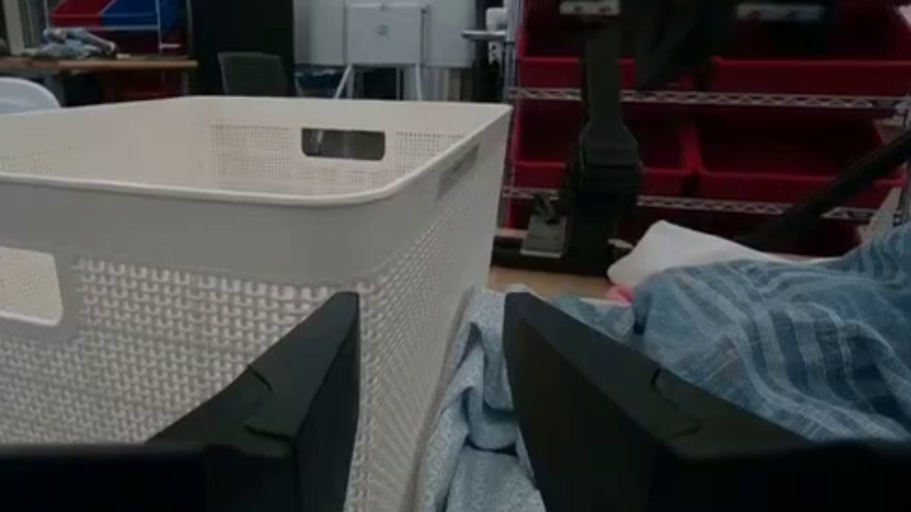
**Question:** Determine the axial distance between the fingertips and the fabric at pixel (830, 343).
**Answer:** 15.5 cm

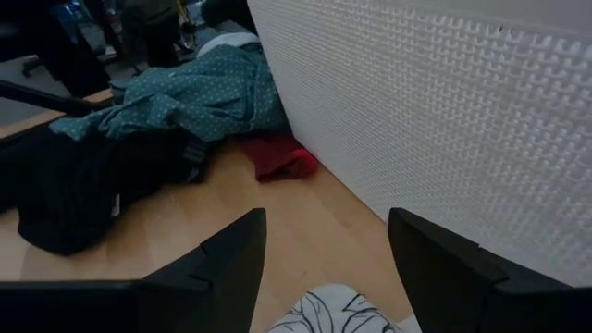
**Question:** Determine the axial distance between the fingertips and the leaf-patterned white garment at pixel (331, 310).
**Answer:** 5.7 cm

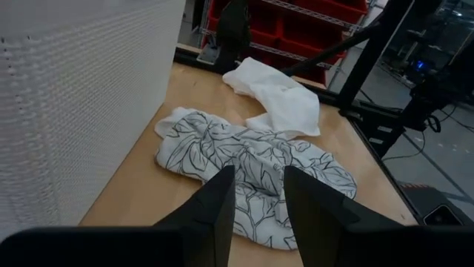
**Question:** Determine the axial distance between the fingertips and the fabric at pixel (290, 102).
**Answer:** 39.8 cm

